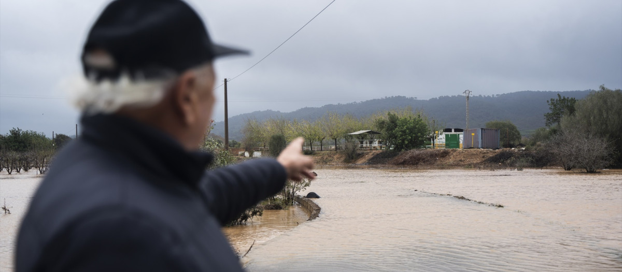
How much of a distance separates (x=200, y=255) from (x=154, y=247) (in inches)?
3.8

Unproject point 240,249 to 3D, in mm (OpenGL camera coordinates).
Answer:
(-1196, -1928, -8281)

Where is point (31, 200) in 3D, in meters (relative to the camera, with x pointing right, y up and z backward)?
(-0.45, -0.10, -0.79)

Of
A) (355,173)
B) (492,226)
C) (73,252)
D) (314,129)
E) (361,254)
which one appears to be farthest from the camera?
(314,129)

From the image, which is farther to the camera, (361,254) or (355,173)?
(355,173)

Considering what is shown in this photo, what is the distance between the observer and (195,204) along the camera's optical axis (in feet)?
2.82

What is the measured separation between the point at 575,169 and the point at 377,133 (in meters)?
29.3

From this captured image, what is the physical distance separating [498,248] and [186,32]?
7.96 metres

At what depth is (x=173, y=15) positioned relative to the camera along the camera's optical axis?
86cm

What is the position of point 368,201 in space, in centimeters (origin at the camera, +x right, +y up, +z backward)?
(186, -213, -1594)

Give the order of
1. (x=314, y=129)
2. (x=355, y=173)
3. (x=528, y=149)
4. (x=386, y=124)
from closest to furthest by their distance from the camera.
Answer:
(x=355, y=173)
(x=528, y=149)
(x=386, y=124)
(x=314, y=129)

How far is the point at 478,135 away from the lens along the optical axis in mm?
50344

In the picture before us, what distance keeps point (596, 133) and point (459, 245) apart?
31.3m

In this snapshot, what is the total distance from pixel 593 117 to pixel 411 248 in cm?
3265

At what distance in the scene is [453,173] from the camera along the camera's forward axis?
3188 cm

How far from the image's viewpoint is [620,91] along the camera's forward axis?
3656 cm

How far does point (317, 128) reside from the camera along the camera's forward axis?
73812mm

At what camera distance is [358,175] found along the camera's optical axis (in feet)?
104

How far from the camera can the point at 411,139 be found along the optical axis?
162 ft

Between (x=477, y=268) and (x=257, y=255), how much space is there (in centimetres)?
321

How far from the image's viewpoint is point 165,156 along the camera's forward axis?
32.2 inches

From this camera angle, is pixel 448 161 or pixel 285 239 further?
pixel 448 161

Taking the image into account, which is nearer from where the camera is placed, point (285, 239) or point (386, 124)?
point (285, 239)
